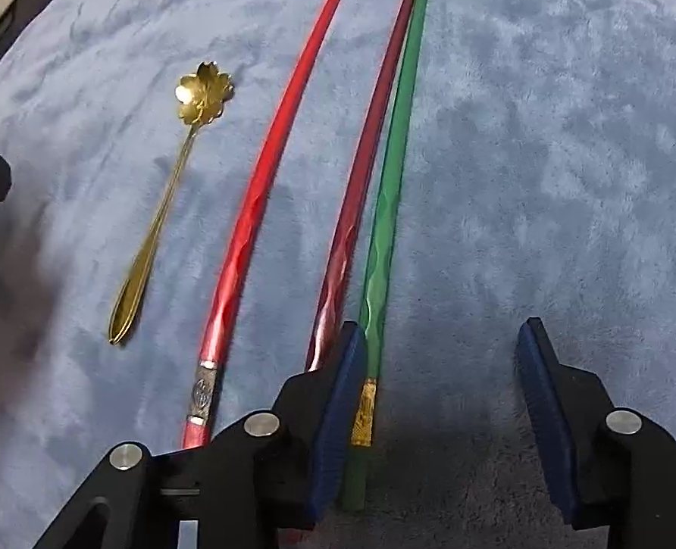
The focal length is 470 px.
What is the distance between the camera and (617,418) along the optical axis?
0.071 m

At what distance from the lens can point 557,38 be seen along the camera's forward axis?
0.157 metres

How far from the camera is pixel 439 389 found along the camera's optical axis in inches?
5.10

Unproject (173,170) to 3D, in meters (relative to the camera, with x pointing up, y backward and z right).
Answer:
(0.040, -0.181, -0.069)

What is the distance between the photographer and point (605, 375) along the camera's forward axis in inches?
4.59

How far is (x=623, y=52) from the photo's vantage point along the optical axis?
0.147 metres

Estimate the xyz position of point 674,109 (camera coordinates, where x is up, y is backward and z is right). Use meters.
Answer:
(0.060, -0.134, 0.123)

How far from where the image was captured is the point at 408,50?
17.2 cm

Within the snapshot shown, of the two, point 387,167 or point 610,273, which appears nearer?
point 610,273

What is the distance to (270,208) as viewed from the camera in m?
0.163

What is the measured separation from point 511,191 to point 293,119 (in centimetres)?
8.6

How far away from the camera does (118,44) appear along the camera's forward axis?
0.747 feet

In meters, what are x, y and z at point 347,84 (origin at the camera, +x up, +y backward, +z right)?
(0.074, -0.174, 0.002)

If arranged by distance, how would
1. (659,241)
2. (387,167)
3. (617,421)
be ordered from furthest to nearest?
(387,167), (659,241), (617,421)

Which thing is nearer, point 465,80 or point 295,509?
point 295,509

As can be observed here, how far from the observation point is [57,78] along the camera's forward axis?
0.233m

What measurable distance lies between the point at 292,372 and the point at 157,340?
0.052 m

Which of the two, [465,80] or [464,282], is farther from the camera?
[465,80]

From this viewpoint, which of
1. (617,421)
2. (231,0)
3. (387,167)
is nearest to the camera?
(617,421)

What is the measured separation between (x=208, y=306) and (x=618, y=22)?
19.9cm

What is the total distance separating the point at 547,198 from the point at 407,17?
104 millimetres

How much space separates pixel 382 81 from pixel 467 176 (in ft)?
0.178

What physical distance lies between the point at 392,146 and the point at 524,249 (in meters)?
0.059
